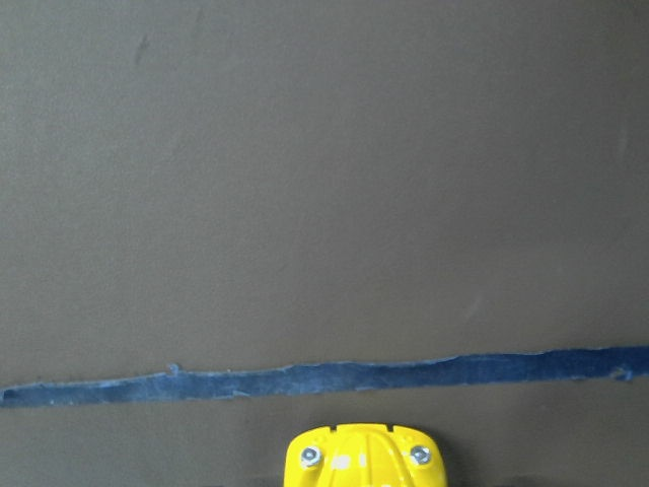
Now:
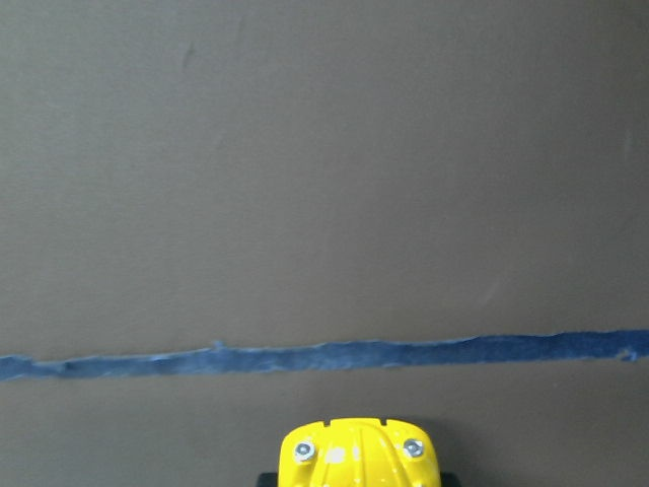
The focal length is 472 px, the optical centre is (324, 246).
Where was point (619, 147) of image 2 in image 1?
[609, 150]
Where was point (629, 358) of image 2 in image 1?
[623, 377]
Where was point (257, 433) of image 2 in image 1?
[218, 465]
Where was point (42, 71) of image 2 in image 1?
out of view
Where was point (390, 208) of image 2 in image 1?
[364, 217]
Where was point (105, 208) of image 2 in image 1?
[50, 218]
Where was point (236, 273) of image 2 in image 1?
[195, 289]
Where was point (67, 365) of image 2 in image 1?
[8, 393]
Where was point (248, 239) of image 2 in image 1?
[208, 252]
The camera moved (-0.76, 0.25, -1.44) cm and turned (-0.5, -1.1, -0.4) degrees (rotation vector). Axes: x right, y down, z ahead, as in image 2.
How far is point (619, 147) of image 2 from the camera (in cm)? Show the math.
In image 1: (609, 150)
Lens distortion: small
Corrected for the turn = (609, 150) rotated by (0.5, 1.1, 0.4) degrees = (623, 147)
Disparity in x = 623 - 619 = 4 px, too small to triangulate
Depth by eye ≈ 16.4 cm
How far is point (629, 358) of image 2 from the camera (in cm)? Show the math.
In image 1: (623, 377)
Lens distortion: small
Corrected for the turn = (623, 377) rotated by (0.5, 1.1, 0.4) degrees = (634, 376)
Disparity in y = 376 - 358 = 18 px
Pixels from centre = 376 - 246 = 130 px
Depth = (focal length × move down - pixels from centre × move ahead) / disparity = (472 × 0.25 - 130 × (-1.44)) / 18 = (118 - (-187.2)) / 18 = 305.2 / 18 = 17.0 cm
